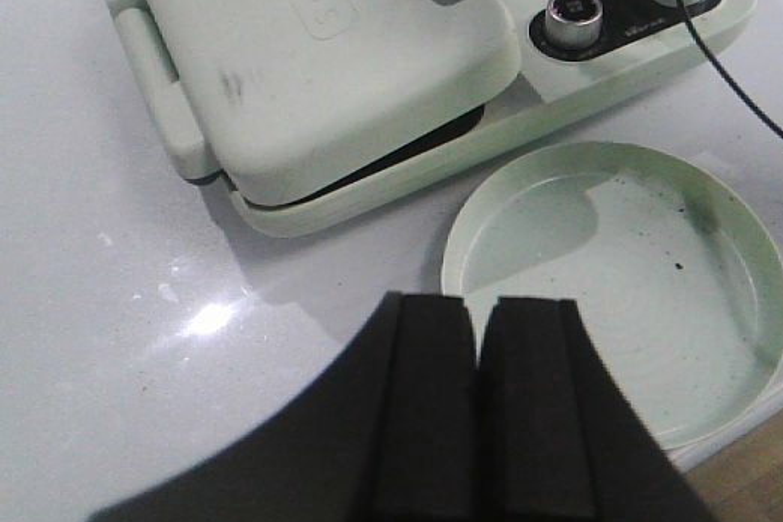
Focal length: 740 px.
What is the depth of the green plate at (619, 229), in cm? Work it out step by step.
Real size ≈ 18.3 cm
Opposite edges: (482, 185), (777, 366)
Size in the image = sqrt((777 - 482)^2 + (366 - 185)^2) = 346 px
Depth = focal length * real size / size in the image = 740 * 18.3 / 346 = 39.1 cm
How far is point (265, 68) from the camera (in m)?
0.37
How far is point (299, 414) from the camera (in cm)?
8.1
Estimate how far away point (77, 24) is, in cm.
53.5
